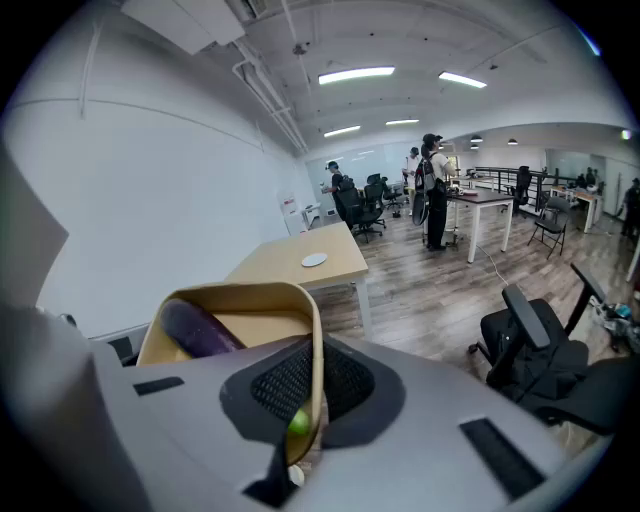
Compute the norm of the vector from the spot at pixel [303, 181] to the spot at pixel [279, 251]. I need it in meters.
4.38m
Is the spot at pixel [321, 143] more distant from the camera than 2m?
yes
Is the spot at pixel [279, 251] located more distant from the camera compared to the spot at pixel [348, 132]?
no
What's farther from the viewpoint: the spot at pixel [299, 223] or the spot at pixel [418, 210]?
the spot at pixel [299, 223]
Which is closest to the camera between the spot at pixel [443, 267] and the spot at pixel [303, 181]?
the spot at pixel [443, 267]
